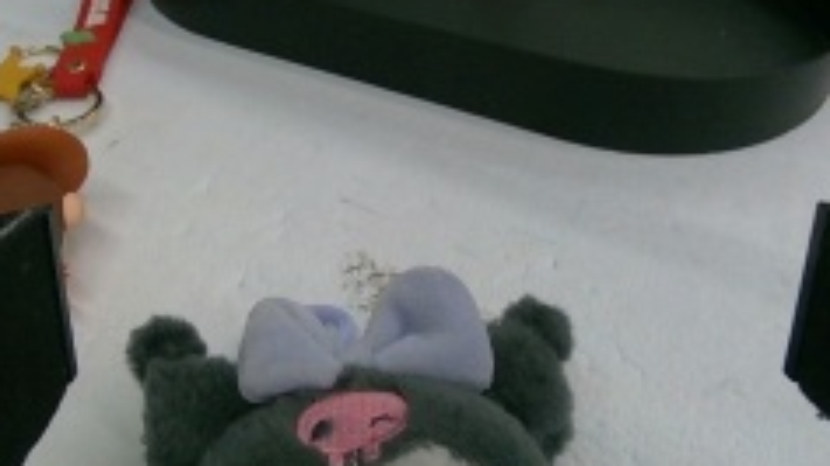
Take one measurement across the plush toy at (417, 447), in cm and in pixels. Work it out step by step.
Real span: about 7.9 cm
Edges: (150, 451), (563, 445)
Span in pixels = sqrt((563 - 150)^2 + (451 - 445)^2) = 413 px
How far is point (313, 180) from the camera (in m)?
0.241
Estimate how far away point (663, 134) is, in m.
0.240
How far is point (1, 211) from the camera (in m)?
0.197
